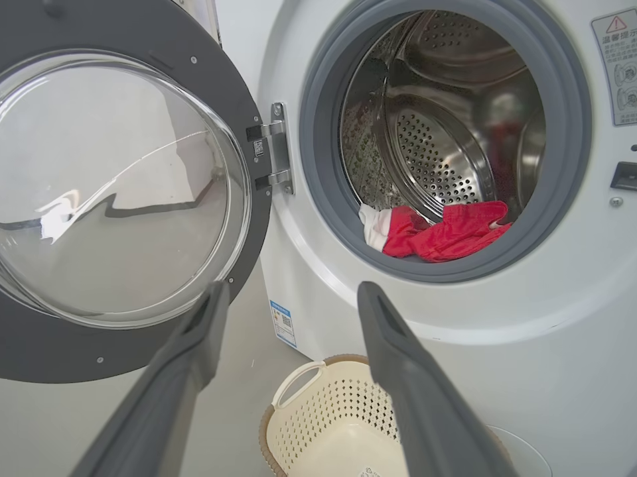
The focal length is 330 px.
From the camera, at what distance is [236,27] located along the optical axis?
1.553ft

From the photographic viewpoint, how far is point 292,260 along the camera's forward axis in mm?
596

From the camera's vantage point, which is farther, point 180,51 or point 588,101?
point 180,51

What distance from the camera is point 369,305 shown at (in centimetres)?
9.1

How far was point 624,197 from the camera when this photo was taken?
0.286 m

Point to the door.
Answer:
[78,192]

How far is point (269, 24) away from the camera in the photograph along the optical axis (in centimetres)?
43.5

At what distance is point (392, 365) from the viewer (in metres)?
0.078

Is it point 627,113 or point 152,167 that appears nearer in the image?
point 627,113

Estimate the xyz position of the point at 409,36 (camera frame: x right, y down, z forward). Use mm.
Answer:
(174, -399, 691)

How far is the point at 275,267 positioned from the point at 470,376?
37.6cm

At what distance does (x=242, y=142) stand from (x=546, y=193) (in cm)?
36.6

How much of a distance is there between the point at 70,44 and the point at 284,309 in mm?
540

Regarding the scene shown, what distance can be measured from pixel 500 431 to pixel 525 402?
0.235ft

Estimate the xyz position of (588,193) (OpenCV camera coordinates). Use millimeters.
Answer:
(229, -38, 302)

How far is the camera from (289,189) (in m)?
0.549

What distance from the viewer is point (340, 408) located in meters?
0.574

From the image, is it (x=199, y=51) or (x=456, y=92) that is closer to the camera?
(x=199, y=51)
